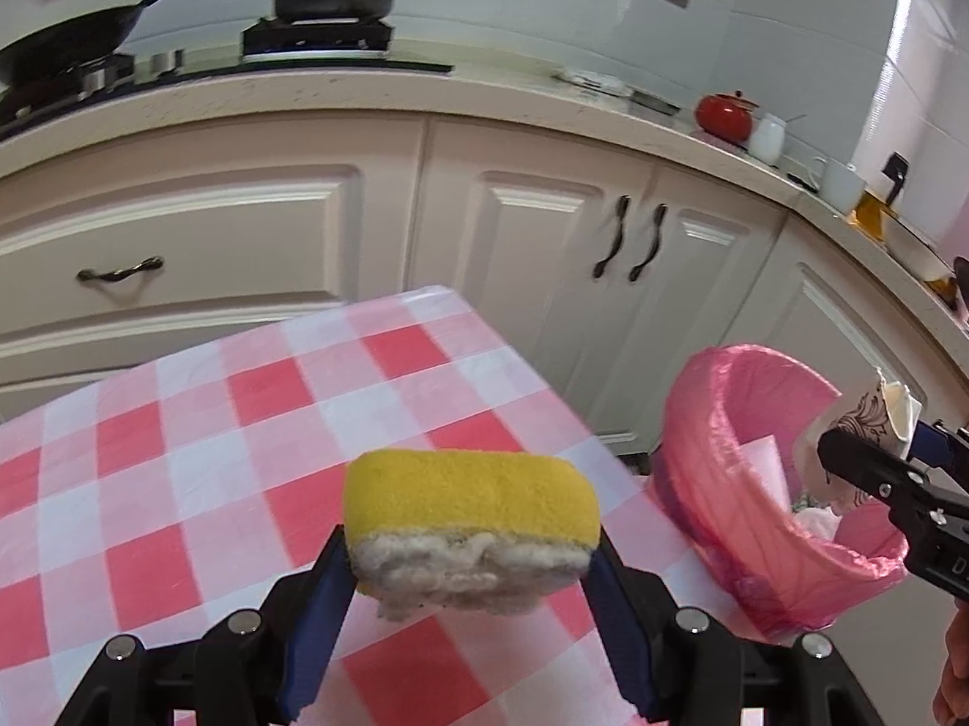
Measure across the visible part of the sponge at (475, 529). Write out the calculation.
Physical size ≈ 5.9 cm
Edge pixels: (346, 536), (600, 524)
Apparent size = √((600 - 346)² + (536 - 524)²) = 254 px
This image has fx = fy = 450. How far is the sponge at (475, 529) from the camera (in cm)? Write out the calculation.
Distance from the camera = focal length · physical size / apparent size = 450 · 5.9 / 254 = 10.5 cm
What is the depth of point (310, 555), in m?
0.234
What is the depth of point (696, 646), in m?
0.063
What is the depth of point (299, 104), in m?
0.322
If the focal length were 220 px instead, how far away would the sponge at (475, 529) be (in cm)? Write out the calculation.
Distance from the camera = focal length · physical size / apparent size = 220 · 5.9 / 254 = 5.1 cm
